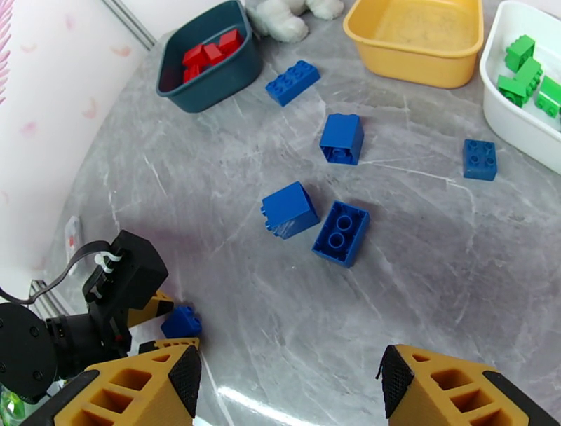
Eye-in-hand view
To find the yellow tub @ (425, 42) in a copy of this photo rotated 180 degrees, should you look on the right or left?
left
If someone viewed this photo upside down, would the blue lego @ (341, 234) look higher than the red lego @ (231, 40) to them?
yes
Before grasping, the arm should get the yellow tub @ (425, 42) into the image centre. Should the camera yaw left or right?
right
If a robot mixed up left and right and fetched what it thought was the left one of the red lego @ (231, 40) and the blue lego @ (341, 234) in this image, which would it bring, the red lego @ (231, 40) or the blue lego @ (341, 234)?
the blue lego
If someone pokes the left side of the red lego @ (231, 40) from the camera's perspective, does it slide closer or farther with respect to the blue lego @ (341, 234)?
closer
